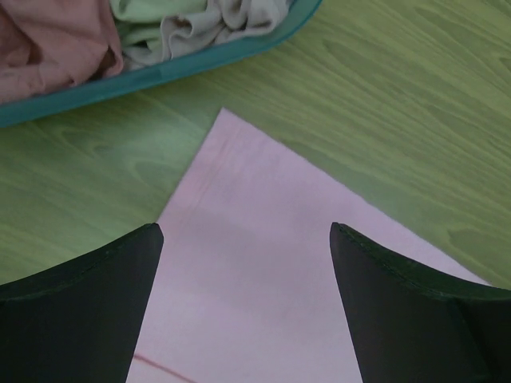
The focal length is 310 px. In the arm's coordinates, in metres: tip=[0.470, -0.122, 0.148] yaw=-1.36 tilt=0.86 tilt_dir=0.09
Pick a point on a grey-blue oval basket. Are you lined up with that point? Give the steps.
Grey-blue oval basket: pixel (160, 72)
Spot straight below the gripper: (230, 209)
Offset right in the picture ~ -0.045 m
Offset up in the picture ~ 0.088 m
Picture right, in the arm's axes = (cos(yaw), sin(yaw)) = (cos(-1.36), sin(-1.36)) = (0.209, -0.978)
Picture up, in the arm's axes = (-sin(yaw), cos(yaw)) = (0.978, 0.209)
Move = offset right * picture right + offset up * picture up = -0.045 * (0.209, -0.978) + 0.088 * (0.978, 0.209) = (0.077, 0.062) m
Goal = tip + move = (0.470, -0.122) + (0.077, 0.062) = (0.547, -0.060) m
Distance to move = sqrt(0.077**2 + 0.062**2) = 0.099 m
Lined up (within 0.02 m)? 0.099 >= 0.02, so no
